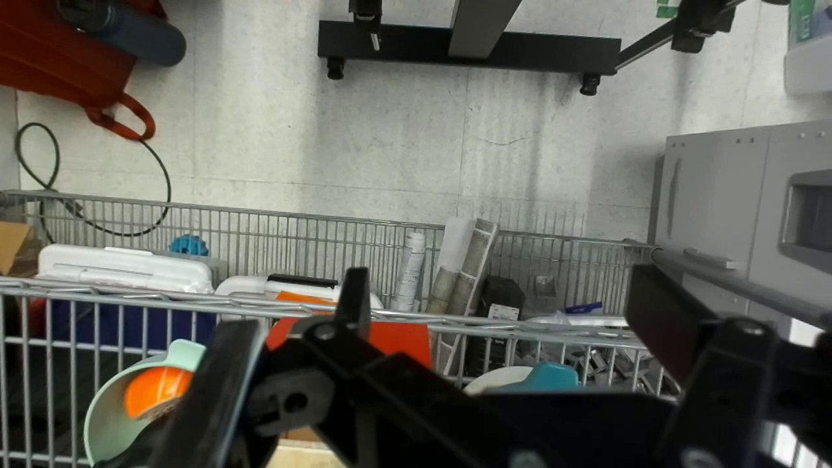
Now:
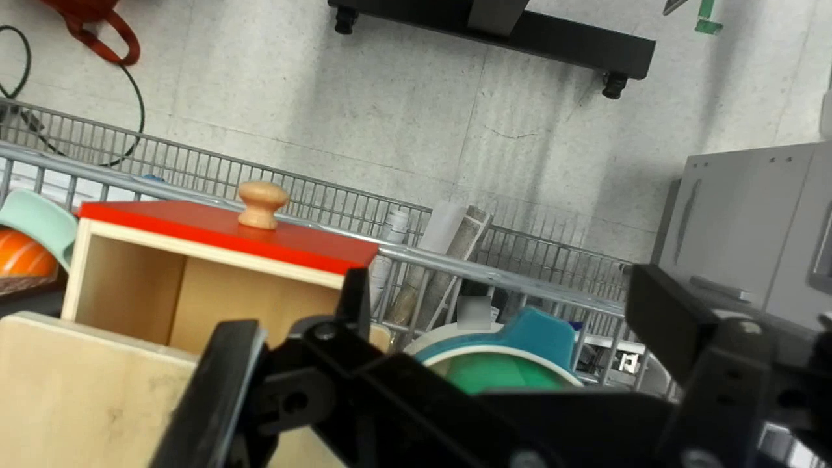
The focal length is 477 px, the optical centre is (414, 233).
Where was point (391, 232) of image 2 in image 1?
[412, 254]
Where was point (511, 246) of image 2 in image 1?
[520, 247]
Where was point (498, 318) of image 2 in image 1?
[519, 317]
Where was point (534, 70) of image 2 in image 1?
[515, 80]
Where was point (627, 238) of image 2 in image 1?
[623, 217]
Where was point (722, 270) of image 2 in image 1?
[709, 242]
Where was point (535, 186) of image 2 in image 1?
[533, 185]
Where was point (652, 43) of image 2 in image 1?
[618, 40]
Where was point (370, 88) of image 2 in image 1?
[368, 122]
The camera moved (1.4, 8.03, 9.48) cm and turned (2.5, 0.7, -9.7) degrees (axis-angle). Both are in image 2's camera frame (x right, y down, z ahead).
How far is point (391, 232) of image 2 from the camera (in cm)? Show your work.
Same point in image 1: (412, 254)
Lens distortion: small
Corrected for the turn = (412, 254) rotated by (-2.5, -0.7, 9.7) degrees = (401, 274)
Disparity in y = 274 - 232 = 42 px
Pixels from centre = 274 - 233 = 41 px
Depth = (focal length * move down - pixels from centre * move ahead) / disparity = (477 * 8.03 - 41 * 9.48) / 42 = (3830.31 - 388.68) / 42 = 3441.63 / 42 = 81.9 cm
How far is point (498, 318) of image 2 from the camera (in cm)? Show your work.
Same point in image 1: (519, 317)
Lens distortion: small
Corrected for the turn = (519, 317) rotated by (-2.5, -0.7, 9.7) degrees = (496, 354)
Disparity in y = 354 - 318 = 36 px
Pixels from centre = 354 - 233 = 121 px
Depth = (focal length * move down - pixels from centre * move ahead) / disparity = (477 * 8.03 - 121 * 9.48) / 36 = (3830.31 - 1147.08) / 36 = 2683.23 / 36 = 74.5 cm
